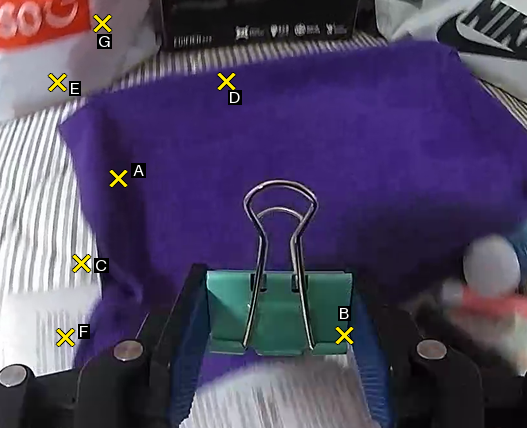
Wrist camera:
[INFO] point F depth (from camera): 8 in.
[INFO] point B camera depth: 4 in.
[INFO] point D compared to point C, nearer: Point C.
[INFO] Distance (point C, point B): 8 in.
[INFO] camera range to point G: 11 in.
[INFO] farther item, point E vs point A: Point E.
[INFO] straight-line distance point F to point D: 9 in.
